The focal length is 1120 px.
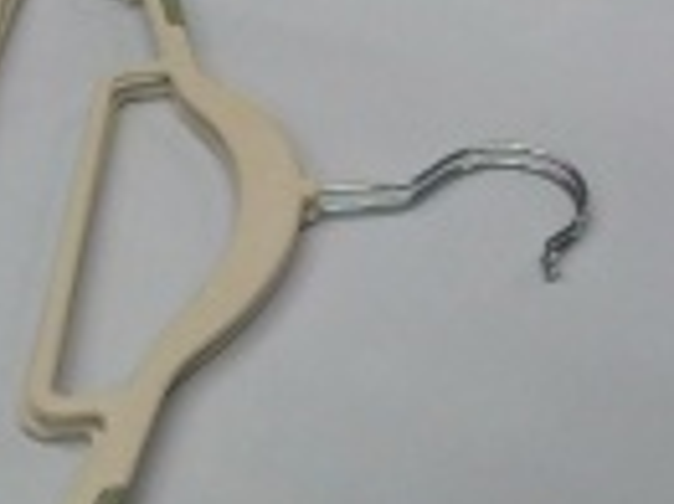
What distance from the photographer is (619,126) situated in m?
0.347

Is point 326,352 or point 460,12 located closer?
point 326,352

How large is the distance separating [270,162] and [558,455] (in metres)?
0.135

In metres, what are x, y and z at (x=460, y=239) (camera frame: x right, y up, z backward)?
(0.035, 0.004, -0.318)

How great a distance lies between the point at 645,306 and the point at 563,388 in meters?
0.035

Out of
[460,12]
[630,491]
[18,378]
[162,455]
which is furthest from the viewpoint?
[460,12]

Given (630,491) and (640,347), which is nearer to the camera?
(630,491)

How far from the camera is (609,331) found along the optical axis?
28.6 centimetres

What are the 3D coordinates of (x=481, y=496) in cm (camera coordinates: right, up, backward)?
(3.2, -5.4, -25.4)

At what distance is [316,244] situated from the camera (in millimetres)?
323

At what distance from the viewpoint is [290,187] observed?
13.26 inches

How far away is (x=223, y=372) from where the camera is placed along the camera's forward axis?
290 millimetres

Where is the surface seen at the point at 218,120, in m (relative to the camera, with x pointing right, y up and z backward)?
(-0.039, 0.043, -0.365)

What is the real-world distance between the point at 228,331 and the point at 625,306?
103 mm

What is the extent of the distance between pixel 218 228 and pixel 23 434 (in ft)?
0.283

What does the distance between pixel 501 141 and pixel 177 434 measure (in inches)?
5.50

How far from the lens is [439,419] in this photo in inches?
10.68

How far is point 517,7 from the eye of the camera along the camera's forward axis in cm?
40.4

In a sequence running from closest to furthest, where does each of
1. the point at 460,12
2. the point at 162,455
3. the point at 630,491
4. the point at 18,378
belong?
the point at 630,491 < the point at 162,455 < the point at 18,378 < the point at 460,12

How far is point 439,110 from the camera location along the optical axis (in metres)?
0.364

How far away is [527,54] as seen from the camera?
15.09 inches

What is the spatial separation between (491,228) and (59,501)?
5.46 inches
